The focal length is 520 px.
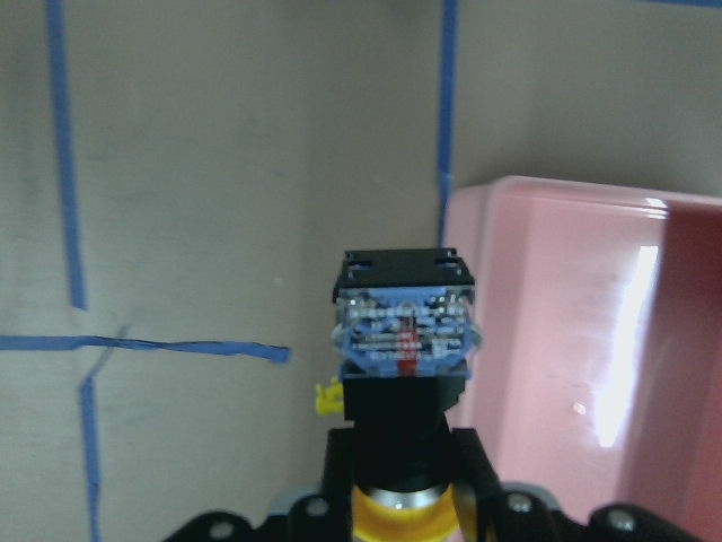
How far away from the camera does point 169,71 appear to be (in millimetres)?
314

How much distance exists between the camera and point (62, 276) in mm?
332

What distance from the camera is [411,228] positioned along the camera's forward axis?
13.73 inches

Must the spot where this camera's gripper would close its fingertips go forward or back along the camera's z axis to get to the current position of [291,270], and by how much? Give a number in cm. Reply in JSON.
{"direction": "forward", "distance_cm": 18.6}

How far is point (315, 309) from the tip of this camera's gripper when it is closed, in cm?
20.1

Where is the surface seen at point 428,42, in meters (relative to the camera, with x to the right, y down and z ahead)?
(0.041, -0.144, 0.326)

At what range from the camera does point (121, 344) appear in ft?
1.13

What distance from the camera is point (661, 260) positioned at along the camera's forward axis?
0.37 meters

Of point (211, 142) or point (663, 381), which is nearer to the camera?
point (211, 142)

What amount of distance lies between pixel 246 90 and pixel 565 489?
366mm

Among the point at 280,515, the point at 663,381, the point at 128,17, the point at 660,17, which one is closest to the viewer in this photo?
the point at 280,515

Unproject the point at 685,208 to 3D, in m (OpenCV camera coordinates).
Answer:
(0.223, -0.045, 0.360)

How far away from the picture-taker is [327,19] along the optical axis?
0.32 meters

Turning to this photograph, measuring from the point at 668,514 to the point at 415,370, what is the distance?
40.9 centimetres

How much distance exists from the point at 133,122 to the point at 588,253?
309mm

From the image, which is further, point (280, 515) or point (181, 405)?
point (181, 405)

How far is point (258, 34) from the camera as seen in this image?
31.5 centimetres

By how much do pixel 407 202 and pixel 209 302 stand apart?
5.76 inches

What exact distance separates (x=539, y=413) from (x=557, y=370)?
3.5 cm

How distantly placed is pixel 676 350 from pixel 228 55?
1.218ft

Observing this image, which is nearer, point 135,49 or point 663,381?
point 135,49

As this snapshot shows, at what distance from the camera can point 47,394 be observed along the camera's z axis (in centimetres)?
34.7

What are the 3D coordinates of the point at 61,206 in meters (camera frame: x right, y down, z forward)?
(-0.186, -0.041, 0.323)

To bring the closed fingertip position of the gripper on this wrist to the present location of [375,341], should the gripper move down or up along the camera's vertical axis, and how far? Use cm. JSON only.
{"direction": "up", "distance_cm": 4.2}

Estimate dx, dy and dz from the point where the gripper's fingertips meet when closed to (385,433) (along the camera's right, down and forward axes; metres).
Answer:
(-0.007, -0.018, -0.030)

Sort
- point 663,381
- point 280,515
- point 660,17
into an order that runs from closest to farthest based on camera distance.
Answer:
point 280,515
point 660,17
point 663,381

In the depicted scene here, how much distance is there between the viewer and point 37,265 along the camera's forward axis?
0.33 meters
